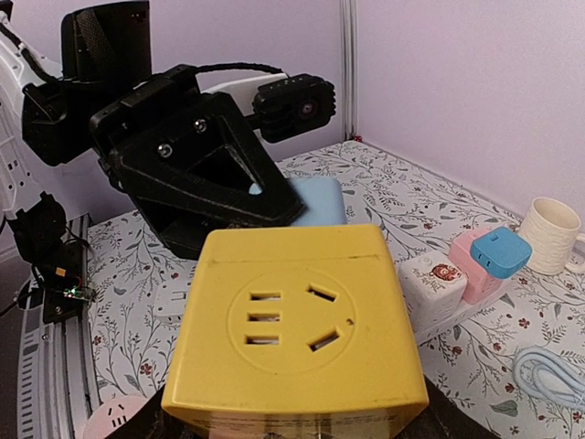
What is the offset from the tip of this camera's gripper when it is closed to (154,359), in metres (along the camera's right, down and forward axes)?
(-0.162, 0.111, 0.216)

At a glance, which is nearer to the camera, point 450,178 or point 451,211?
point 451,211

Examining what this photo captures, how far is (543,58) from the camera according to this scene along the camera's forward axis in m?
0.363

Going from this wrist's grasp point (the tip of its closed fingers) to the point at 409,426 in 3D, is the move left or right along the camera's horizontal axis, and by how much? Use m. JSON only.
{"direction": "right", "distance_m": 0.029}

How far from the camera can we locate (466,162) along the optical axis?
0.590 m

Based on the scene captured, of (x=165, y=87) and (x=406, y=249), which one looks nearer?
(x=165, y=87)

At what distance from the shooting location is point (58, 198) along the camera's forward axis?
54.9 centimetres

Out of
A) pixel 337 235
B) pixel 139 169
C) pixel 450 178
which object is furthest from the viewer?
pixel 450 178

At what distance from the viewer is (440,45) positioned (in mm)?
535

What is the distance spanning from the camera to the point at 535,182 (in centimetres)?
46.2

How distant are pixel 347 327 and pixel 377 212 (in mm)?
482

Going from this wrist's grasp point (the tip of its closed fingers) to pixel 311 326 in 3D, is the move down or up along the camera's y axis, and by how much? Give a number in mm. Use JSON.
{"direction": "up", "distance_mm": 27}

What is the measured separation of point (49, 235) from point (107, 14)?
0.358 metres

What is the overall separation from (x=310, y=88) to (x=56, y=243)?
1.426ft

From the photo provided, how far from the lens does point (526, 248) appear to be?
0.269 meters

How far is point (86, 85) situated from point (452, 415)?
8.95 inches

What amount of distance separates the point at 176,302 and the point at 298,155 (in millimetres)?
501

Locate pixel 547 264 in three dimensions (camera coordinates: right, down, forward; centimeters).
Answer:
(37.2, 6.9, 34.8)

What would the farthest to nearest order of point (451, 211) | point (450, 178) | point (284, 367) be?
point (450, 178) → point (451, 211) → point (284, 367)

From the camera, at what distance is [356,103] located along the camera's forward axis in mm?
831

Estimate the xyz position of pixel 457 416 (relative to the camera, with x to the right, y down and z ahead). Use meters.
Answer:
(0.038, 0.046, 0.055)

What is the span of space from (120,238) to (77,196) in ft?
0.619

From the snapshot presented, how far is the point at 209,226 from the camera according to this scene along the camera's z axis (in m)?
0.162

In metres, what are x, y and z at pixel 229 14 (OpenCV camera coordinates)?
(-0.139, -0.441, 0.568)

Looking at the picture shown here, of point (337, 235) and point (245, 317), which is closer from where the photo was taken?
point (245, 317)

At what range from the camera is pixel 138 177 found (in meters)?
0.119

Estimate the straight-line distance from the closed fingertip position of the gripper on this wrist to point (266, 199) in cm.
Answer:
6.5
